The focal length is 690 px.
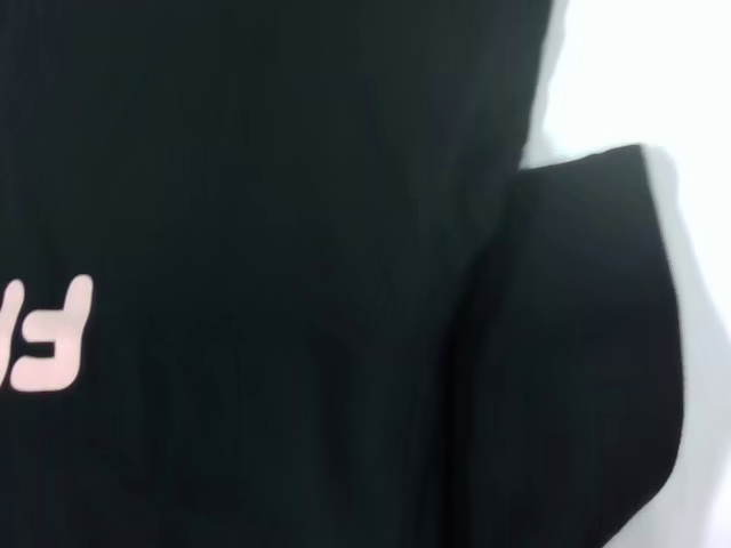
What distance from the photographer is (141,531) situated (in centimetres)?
24.3

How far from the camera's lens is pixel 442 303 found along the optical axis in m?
0.225

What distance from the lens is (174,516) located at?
0.785 feet

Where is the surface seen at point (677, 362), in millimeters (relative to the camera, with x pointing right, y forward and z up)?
(85, 195, -24)

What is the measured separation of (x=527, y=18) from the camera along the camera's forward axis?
238 mm

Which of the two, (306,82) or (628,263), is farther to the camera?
(306,82)

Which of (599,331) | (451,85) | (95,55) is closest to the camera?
(599,331)

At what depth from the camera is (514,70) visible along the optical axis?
23.6 centimetres

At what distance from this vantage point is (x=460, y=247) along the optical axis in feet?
0.746

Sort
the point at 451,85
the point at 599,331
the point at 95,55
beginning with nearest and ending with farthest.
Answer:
the point at 599,331 < the point at 451,85 < the point at 95,55

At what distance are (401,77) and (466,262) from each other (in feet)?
0.249

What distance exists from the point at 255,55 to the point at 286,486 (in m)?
0.170

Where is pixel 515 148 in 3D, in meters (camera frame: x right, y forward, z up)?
(0.047, 0.230, 0.042)

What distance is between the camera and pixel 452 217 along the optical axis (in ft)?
0.756

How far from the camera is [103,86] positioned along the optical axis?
12.29 inches

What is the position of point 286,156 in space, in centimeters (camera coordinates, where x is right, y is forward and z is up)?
(-3.3, 26.4, 4.5)

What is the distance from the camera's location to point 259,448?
0.768 feet

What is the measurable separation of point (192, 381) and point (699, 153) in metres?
0.184

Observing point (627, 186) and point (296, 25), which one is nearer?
point (627, 186)

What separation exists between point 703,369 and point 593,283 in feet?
0.123

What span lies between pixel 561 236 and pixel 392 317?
0.060 m

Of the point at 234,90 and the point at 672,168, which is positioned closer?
the point at 672,168
